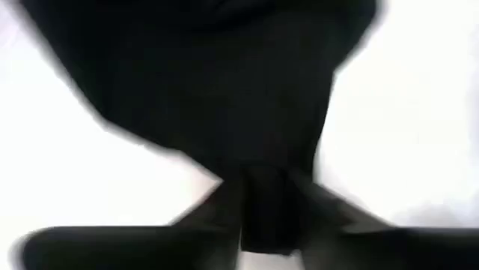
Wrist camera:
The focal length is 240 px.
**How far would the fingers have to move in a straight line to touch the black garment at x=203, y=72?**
2.7 in

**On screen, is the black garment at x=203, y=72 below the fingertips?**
no

